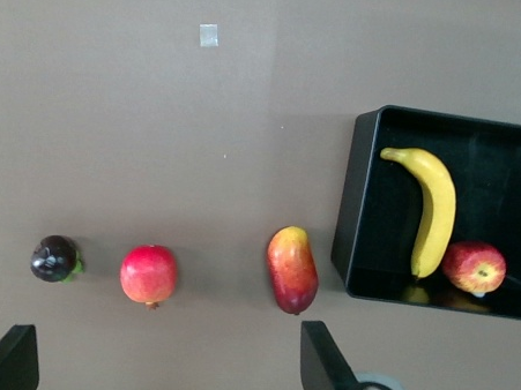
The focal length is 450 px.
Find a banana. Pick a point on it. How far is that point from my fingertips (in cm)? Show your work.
Where the fingertips would meet: pixel (171, 333), depth ≈ 16.4 cm
Banana: pixel (425, 167), depth ≈ 60.1 cm
Ahead = object depth - fingertip depth = 60.1 - 16.4 = 43.7 cm
Right of the fingertips ≈ 31.5 cm
Down from the fingertips ≈ -5.7 cm
Total distance = √(ahead² + right² + down²) = √(43.7² + 31.5² + (-5.7)²) = 54.2 cm
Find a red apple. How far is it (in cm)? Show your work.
Location: (475, 265)
Edge pixels: (464, 291), (483, 242)
Size in pixels = √((483 - 464)² + (291 - 242)²) = 53 px
True size ≈ 7.0 cm
Depth = focal length · true size / size in pixels = 450 · 7.0 / 53 = 59.4 cm
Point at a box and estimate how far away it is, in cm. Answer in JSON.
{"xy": [505, 167], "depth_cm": 63.6}
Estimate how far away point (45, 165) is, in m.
0.629
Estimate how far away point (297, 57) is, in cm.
61.5
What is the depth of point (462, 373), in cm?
67.1
